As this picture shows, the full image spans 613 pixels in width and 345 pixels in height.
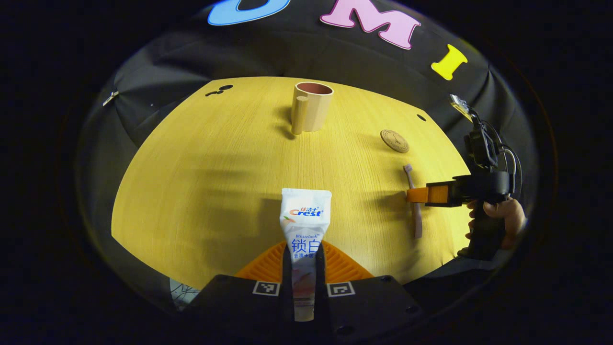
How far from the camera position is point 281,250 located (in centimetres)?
11.9

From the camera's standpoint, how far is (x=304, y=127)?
29.4cm

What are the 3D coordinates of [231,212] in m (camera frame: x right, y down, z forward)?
(-0.103, 0.056, 0.190)

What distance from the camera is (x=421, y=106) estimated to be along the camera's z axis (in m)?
0.539

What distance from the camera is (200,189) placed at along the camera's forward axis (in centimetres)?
19.9

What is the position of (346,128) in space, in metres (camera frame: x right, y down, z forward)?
(0.096, -0.127, 0.334)

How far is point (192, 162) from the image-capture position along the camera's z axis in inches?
8.77

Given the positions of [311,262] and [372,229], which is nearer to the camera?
[311,262]

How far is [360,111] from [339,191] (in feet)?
1.042

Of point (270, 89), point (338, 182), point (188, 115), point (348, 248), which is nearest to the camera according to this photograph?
point (348, 248)

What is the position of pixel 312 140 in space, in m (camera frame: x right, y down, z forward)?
(0.013, -0.080, 0.292)

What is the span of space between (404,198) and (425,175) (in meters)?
0.125

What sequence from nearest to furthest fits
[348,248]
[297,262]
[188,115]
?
[297,262] < [348,248] < [188,115]

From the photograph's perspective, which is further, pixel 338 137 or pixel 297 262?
pixel 338 137

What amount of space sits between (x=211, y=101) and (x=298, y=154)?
0.354 m

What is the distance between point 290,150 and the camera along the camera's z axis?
0.880 ft

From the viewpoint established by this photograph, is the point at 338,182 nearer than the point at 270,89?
Yes

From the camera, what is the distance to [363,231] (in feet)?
0.655

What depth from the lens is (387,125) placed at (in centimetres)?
38.3

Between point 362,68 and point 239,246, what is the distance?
0.693 m

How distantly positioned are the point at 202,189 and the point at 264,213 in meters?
0.110

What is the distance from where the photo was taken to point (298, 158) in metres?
0.259

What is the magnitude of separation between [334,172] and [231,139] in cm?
20.7
